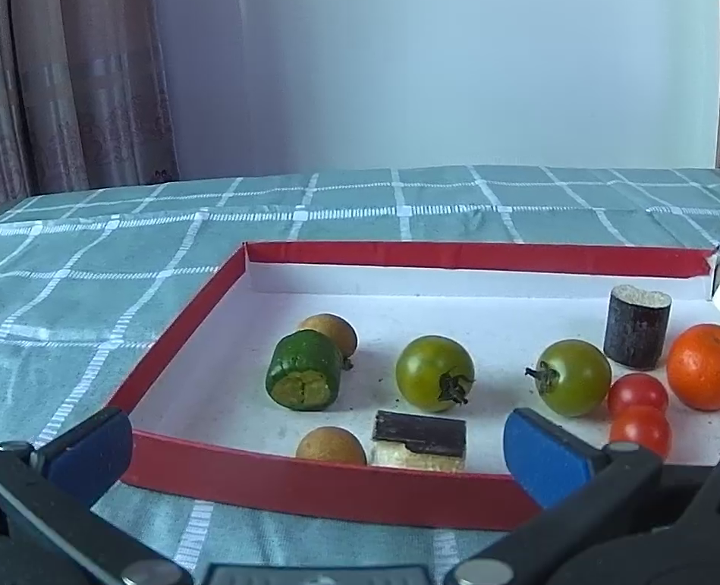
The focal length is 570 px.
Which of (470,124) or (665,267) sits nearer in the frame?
(665,267)

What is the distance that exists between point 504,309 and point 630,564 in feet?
0.909

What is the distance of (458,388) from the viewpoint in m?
0.235

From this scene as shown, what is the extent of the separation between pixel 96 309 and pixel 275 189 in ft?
0.933

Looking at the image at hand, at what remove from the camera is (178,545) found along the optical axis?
186mm

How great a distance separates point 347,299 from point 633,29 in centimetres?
95.0

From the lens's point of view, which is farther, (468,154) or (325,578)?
(468,154)

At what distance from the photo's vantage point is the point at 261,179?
0.634 m

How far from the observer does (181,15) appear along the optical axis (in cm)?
116.2

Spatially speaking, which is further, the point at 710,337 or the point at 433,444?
the point at 710,337

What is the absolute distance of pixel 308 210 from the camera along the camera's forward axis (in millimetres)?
504

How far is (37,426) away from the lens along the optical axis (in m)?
0.243

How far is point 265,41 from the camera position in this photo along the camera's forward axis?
3.779 feet

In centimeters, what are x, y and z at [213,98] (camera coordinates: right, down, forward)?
(-33.8, -45.4, 123.7)

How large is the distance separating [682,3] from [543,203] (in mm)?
751

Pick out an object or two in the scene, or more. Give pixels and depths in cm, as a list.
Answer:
- red tray [305, 489]: 18.9 cm

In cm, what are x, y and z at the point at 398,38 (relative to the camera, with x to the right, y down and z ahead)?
(8.6, -52.1, 108.2)

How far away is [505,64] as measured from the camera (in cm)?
104.8
